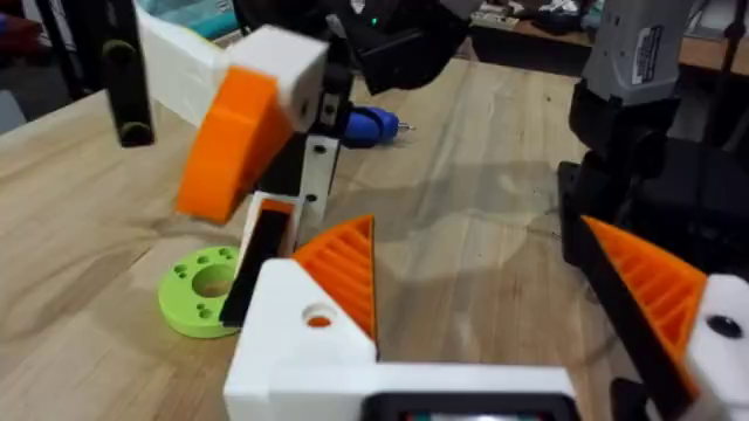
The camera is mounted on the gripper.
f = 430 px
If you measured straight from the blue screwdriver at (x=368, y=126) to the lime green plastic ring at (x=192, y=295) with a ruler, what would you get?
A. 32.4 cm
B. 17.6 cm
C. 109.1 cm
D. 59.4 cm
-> A
